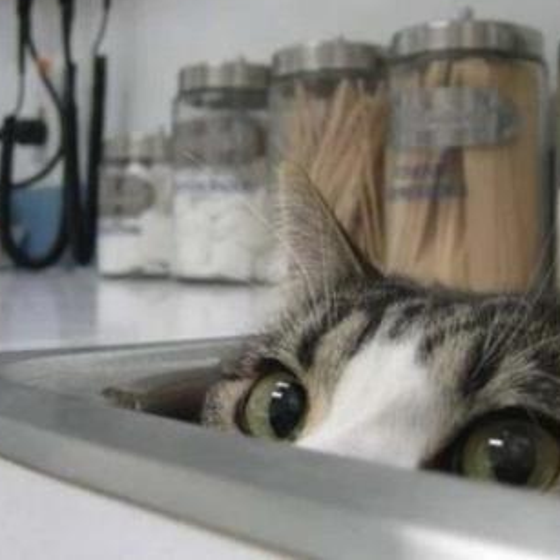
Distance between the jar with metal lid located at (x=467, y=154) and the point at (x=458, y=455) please 14.9 in
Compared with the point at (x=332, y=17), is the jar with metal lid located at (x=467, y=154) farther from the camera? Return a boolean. false
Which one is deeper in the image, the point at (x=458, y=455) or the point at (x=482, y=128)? the point at (x=482, y=128)
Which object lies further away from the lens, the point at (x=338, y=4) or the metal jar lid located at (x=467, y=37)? the point at (x=338, y=4)
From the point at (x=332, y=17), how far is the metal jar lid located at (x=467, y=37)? 12.9 in
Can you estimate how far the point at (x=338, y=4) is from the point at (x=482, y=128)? 13.8 in
